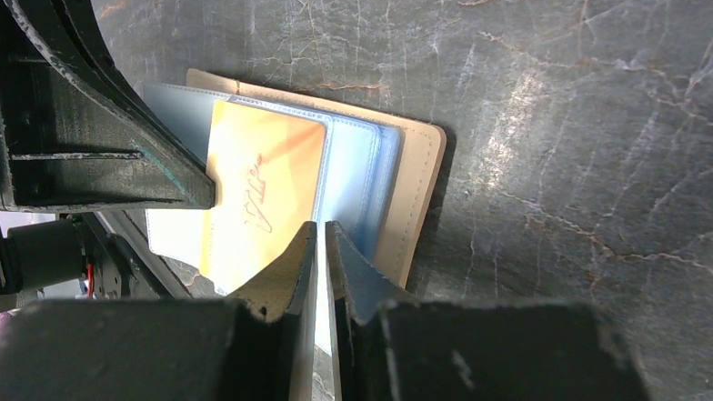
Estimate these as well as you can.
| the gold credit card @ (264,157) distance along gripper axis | 3 centimetres. |
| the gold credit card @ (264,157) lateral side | Left. |
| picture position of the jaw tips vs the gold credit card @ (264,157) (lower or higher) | Lower. |
